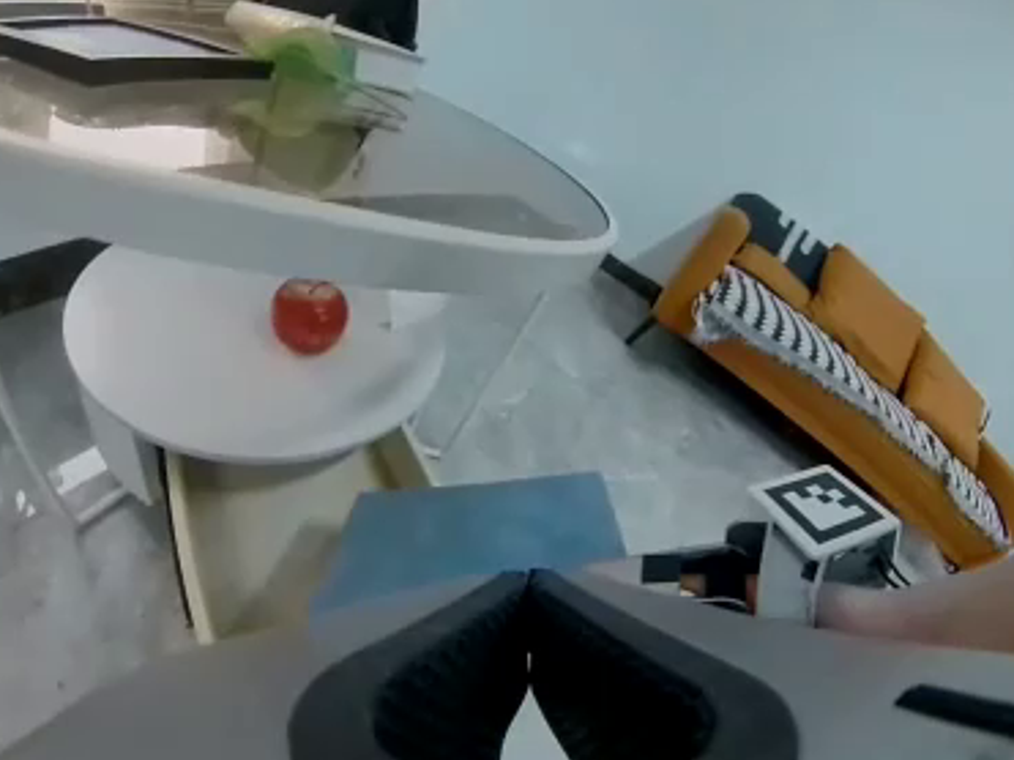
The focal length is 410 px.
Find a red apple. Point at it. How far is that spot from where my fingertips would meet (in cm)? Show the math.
Where the fingertips would meet: at (554, 559), depth ≈ 11.0 cm
Red apple: at (310, 313), depth ≈ 38.7 cm
Forward = object depth − fingertip depth = 38.7 − 11.0 = 27.7 cm
Right of the fingertips ≈ -22.4 cm
Down from the fingertips ≈ -11.0 cm
Distance = √(forward² + right² + down²) = √(27.7² + (-22.4)² + (-11.0)²) = 37.3 cm
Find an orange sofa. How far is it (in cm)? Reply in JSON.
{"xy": [862, 345], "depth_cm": 133.8}
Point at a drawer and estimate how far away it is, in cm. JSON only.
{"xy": [239, 531], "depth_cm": 34.9}
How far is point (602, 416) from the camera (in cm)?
99.8
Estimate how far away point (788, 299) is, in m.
1.435
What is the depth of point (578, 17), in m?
1.464
